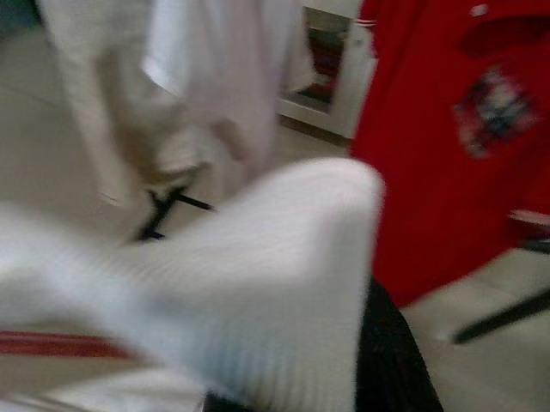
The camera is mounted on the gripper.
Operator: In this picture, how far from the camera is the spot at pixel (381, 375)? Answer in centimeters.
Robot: 6.1 centimeters
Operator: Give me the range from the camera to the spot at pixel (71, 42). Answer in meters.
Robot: 0.371 meters
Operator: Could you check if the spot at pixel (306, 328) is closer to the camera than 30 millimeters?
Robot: Nope
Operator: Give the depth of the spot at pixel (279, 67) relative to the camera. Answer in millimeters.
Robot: 562 millimeters
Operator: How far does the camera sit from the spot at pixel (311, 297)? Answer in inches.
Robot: 3.0 inches
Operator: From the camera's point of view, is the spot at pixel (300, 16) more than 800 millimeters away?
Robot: Nope
